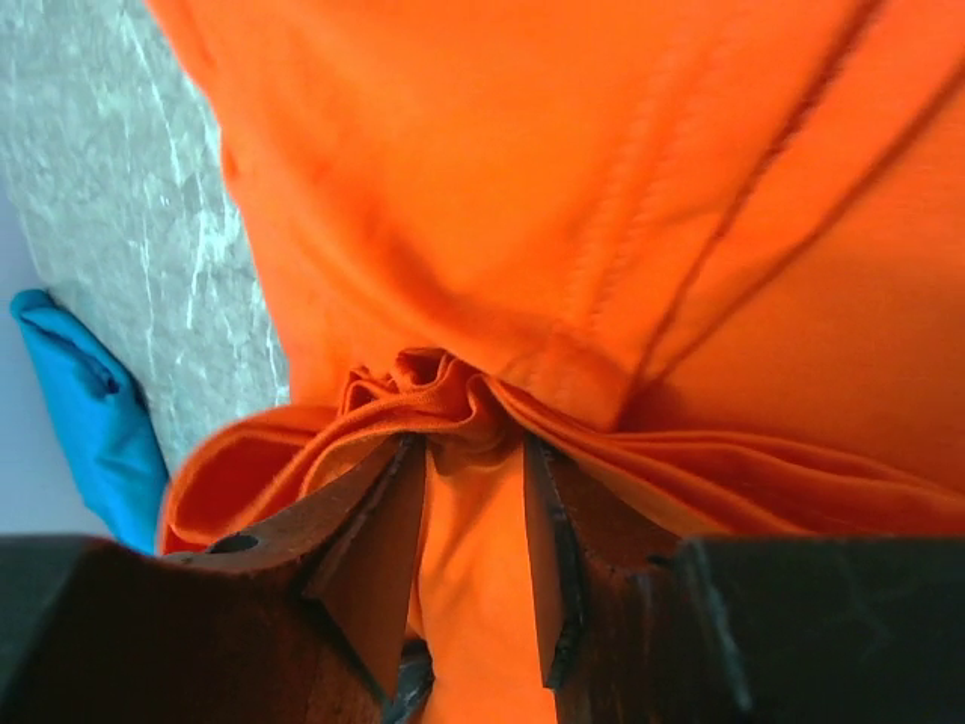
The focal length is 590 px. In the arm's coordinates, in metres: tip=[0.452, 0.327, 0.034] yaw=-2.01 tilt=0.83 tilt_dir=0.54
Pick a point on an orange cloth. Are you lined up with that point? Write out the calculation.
Orange cloth: at (668, 225)
Going straight down, the gripper lands at: (473, 432)
Error right in the image ~ 0.045 m
Error up in the image ~ 0.060 m
Image right, in the arm's axes = (cos(yaw), sin(yaw)) = (cos(-2.01), sin(-2.01)) = (-0.425, -0.905)
Image up, in the arm's axes = (-sin(yaw), cos(yaw)) = (0.905, -0.425)
Move = error right * image right + error up * image up = 0.045 * (-0.425, -0.905) + 0.060 * (0.905, -0.425) = (0.035, -0.066) m
New position = tip + move = (0.452, 0.327) + (0.035, -0.066) = (0.487, 0.261) m
Length of the move = sqrt(0.035**2 + (-0.066)**2) = 0.075 m
Lined up (within 0.02 m)? 0.075 >= 0.02, so no
